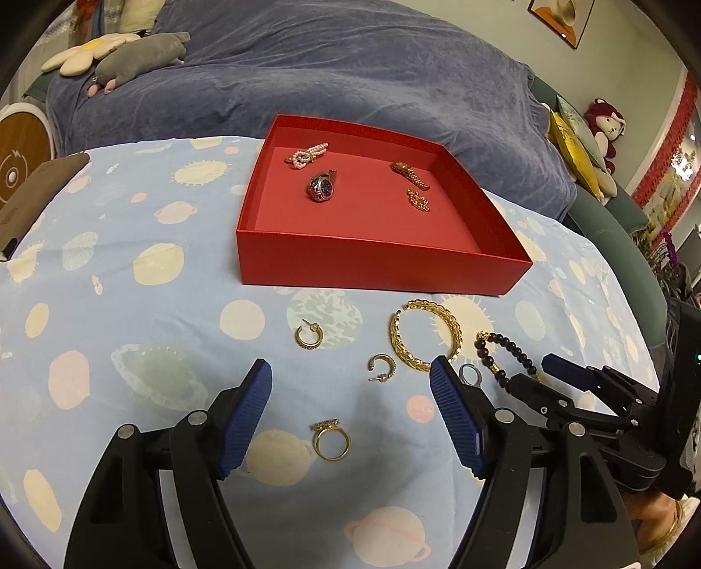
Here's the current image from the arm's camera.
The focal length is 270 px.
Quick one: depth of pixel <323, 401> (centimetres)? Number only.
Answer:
14.9
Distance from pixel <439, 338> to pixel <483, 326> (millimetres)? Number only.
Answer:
52
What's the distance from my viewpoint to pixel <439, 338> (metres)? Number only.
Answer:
0.198
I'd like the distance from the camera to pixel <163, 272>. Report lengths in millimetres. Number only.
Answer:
166
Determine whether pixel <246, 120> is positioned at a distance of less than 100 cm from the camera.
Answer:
Yes.
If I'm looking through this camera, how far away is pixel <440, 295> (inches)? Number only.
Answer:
8.8
